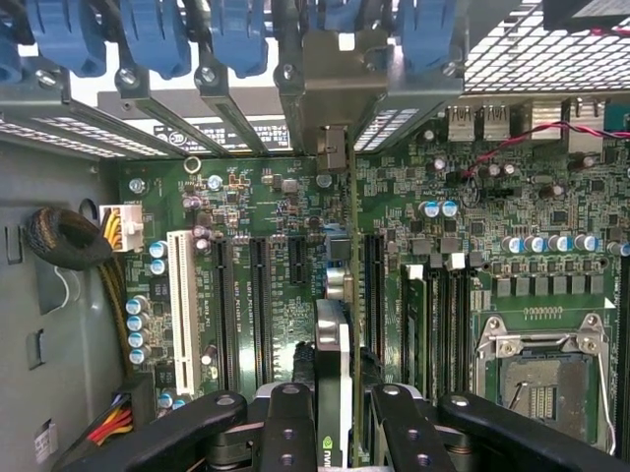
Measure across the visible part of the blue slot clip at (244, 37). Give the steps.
True size ≈ 1.1 cm
Edge pixels: (212, 40), (263, 36)
Size in pixels = sqrt((263 - 212)^2 + (40 - 36)^2) = 51 px
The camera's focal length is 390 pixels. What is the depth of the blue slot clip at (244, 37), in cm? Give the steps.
Distance = focal length * true size / size in pixels = 390 * 1.1 / 51 = 8.4 cm
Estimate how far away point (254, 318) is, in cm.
21.3
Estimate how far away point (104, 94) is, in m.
0.10
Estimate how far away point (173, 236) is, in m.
0.20
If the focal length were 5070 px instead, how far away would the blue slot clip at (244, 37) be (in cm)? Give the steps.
Distance = focal length * true size / size in pixels = 5070 * 1.1 / 51 = 109.4 cm
